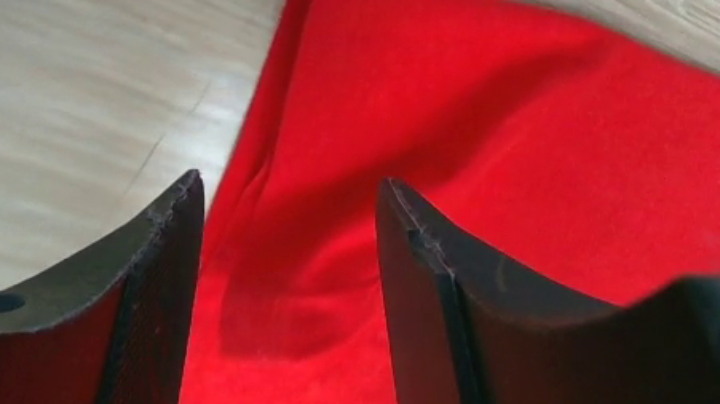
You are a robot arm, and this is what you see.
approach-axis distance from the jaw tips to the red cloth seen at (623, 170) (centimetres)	5.2
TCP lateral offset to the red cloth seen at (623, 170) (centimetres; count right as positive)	12.4
